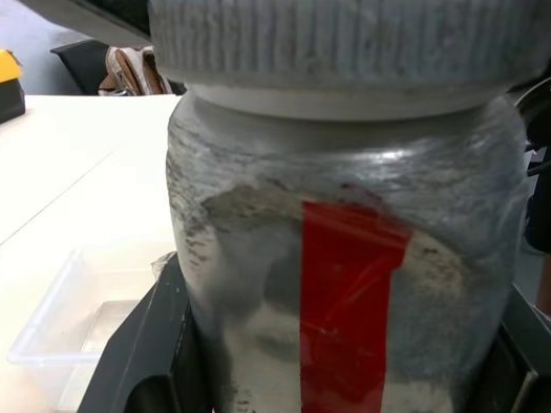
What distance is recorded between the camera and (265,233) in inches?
2.11

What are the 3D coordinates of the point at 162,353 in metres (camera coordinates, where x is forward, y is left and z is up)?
(0.059, 0.017, -0.022)

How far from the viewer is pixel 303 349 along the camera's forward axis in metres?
0.057

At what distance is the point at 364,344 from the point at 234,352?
19mm

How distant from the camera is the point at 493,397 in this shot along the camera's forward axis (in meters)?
0.062

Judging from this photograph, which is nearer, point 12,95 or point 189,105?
point 189,105

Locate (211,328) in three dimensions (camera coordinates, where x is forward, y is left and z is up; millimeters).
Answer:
(62, 10, -18)

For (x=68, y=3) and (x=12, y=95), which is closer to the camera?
(x=68, y=3)

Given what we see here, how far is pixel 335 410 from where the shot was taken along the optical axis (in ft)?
0.200

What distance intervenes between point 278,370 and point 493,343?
0.033 meters

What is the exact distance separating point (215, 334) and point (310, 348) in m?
0.015

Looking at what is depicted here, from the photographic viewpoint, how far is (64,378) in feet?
0.703

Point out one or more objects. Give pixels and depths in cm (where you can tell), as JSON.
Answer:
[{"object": "box", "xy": [78, 338], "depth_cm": 24.2}, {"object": "jar", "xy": [338, 312]}]

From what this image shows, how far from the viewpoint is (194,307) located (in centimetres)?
6.4

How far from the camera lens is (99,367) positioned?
0.060 m

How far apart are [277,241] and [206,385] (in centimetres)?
3.4

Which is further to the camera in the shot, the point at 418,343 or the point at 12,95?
the point at 12,95

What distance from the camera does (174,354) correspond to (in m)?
0.059
